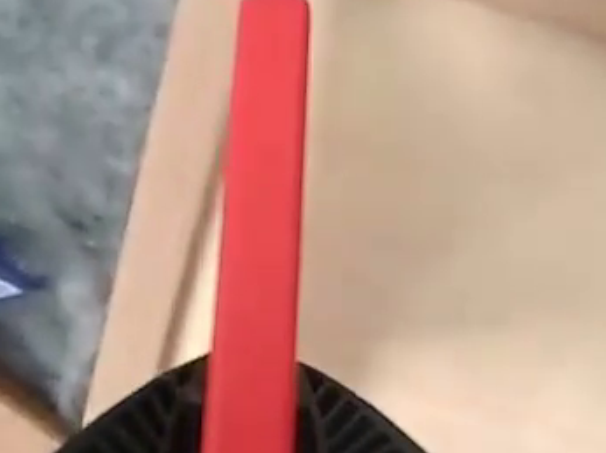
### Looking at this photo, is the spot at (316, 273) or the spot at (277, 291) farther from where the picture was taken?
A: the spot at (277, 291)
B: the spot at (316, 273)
B

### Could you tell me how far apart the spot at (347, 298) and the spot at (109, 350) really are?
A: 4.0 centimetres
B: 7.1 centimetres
A

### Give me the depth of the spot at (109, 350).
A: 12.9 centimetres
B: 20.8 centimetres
A

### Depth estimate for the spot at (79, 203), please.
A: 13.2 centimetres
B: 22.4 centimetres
A

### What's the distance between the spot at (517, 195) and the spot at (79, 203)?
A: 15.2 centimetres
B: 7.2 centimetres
B

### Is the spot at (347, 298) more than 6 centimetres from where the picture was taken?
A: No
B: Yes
B

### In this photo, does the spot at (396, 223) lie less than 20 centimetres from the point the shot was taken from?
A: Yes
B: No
A

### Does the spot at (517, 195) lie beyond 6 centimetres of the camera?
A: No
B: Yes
B

